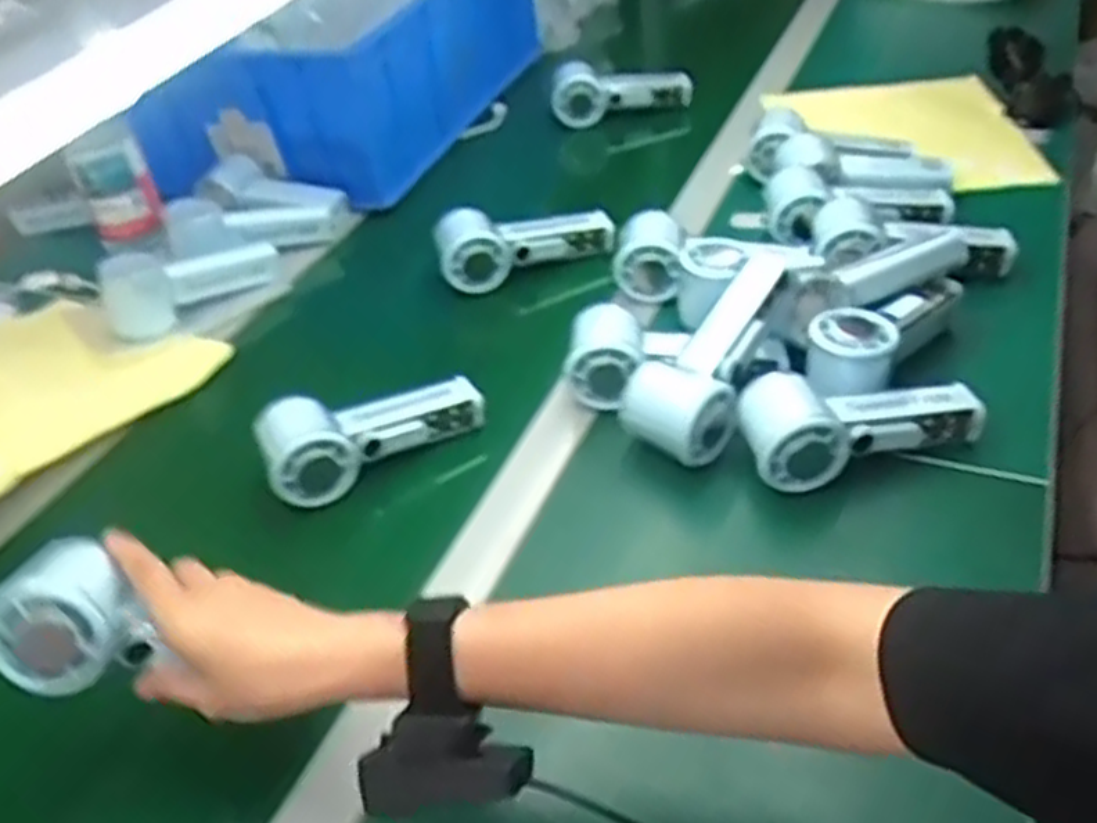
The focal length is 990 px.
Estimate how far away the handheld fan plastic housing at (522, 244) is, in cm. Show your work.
Edge pixels: (433, 240), (615, 240)
Physical span ≈ 15.9 cm
Span in pixels = 615 - 433 = 182 px
Distance = focal length × physical span / span in pixels = 990 × 15.9 / 182 = 86.5 cm
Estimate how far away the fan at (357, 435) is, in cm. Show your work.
Edge pixels: (263, 464), (483, 398)
Physical span ≈ 15.9 cm
Span in pixels = √((483 - 263)² + (464 - 398)²) = 230 px
Distance = focal length × physical span / span in pixels = 990 × 15.9 / 230 = 68.4 cm
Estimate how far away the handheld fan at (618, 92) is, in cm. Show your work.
Edge pixels: (550, 91), (688, 105)
Physical span ≈ 15.7 cm
Span in pixels = √((688 - 550)² + (105 - 91)²) = 139 px
Distance = focal length × physical span / span in pixels = 990 × 15.7 / 139 = 111.8 cm
